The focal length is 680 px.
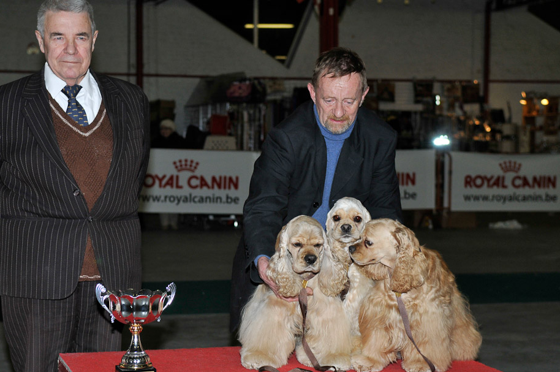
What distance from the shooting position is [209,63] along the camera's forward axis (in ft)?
49.1

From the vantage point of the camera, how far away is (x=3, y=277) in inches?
86.1

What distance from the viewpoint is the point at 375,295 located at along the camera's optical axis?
200 centimetres

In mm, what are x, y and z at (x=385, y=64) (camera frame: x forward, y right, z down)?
(15675, 2430, -2790)

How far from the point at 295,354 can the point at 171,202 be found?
20.9ft

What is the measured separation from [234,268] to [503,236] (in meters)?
8.42

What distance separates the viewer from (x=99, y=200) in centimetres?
216

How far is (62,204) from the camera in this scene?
2.12m

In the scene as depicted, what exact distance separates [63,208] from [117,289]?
0.32m

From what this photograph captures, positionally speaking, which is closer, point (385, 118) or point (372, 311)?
point (372, 311)

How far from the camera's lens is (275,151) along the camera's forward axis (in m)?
2.22

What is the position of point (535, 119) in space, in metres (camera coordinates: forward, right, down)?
(15.40, 5.75, -1.51)

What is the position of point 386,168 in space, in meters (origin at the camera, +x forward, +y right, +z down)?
(2.25, 0.35, -0.06)

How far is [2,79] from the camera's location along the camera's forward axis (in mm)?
13846

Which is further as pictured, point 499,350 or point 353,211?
point 499,350

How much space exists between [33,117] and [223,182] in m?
6.28

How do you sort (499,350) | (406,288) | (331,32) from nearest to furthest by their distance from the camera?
(406,288)
(499,350)
(331,32)

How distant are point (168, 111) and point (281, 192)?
465 inches

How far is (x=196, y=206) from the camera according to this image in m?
8.38

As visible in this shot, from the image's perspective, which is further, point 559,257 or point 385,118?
point 385,118

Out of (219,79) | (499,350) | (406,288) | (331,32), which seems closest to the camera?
(406,288)

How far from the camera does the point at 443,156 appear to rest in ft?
31.9

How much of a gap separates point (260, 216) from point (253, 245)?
0.10 m
